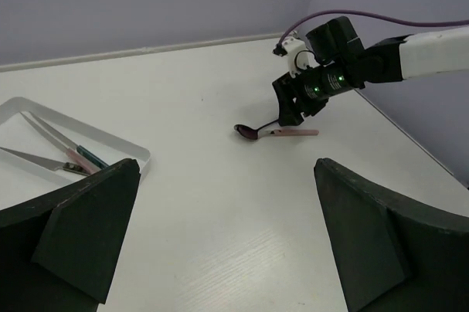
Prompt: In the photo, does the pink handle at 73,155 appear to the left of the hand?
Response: Yes.

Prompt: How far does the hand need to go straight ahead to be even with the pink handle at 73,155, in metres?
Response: 0.19 m.

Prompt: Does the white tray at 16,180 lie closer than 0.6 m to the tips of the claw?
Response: Yes.

